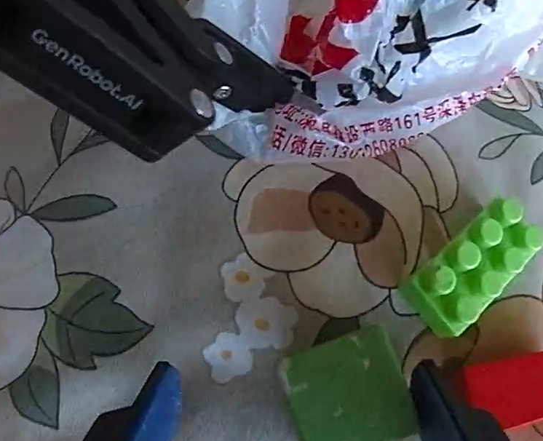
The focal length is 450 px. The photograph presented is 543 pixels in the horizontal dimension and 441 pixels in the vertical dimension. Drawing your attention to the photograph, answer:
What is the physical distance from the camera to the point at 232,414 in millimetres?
119

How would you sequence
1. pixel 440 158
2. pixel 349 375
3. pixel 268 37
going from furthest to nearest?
pixel 440 158
pixel 268 37
pixel 349 375

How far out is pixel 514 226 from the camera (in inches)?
4.74

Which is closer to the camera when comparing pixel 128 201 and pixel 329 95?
pixel 329 95

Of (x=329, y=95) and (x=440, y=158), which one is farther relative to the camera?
(x=440, y=158)

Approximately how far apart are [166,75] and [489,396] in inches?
4.40

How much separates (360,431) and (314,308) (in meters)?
0.04

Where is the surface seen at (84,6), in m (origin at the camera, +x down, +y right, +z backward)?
(-0.038, -0.033, -0.068)

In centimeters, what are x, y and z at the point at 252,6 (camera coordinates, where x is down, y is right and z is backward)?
(-6.4, -0.6, -12.2)

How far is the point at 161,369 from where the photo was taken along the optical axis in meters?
0.11

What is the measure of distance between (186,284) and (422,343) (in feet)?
0.24

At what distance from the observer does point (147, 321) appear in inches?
5.07

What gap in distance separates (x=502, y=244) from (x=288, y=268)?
6.5 centimetres

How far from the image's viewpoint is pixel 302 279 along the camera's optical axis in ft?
0.44

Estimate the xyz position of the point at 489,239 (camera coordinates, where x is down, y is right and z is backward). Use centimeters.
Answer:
(0.5, 6.2, -11.6)

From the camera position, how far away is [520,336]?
4.96 inches

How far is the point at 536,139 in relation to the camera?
15.7 cm

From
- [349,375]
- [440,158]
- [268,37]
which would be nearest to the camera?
[349,375]

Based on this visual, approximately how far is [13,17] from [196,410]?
0.356 ft

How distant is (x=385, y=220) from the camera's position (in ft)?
0.46

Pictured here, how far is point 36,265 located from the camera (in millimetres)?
131

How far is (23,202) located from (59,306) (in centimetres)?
4.2

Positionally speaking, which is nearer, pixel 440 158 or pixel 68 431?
pixel 68 431
